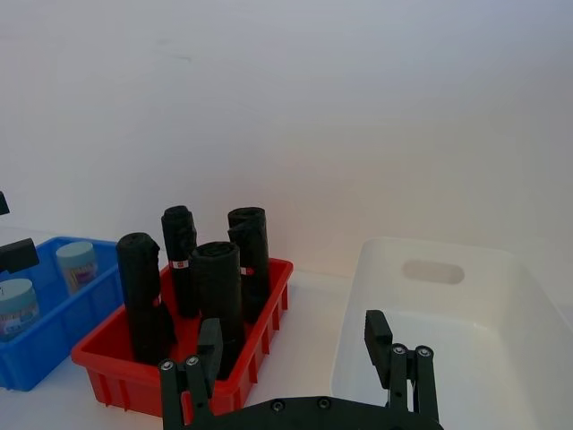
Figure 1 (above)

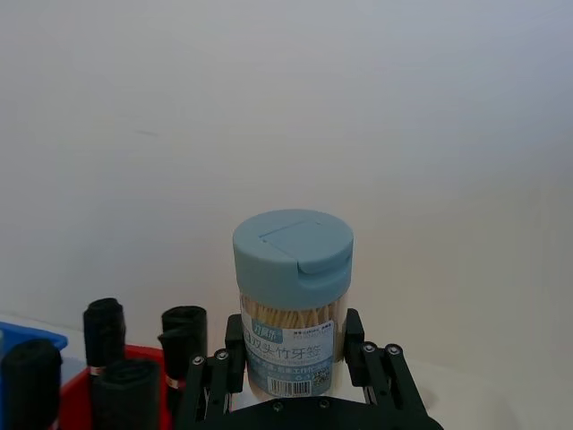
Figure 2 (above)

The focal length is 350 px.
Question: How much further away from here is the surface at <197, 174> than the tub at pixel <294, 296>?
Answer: About 38.8 cm.

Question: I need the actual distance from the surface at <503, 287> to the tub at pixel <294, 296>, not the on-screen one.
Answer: About 42.2 cm.

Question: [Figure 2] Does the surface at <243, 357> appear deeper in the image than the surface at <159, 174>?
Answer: No.

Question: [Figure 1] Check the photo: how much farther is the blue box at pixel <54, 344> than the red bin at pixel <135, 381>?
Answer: About 8.9 cm.

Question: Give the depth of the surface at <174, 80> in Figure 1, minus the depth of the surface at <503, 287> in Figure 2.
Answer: 12.7 cm.

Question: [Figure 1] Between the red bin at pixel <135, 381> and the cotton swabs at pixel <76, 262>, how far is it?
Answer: About 26.7 cm.

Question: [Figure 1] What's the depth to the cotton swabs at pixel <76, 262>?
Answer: About 51.3 cm.

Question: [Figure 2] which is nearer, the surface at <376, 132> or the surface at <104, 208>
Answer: The surface at <376, 132>.

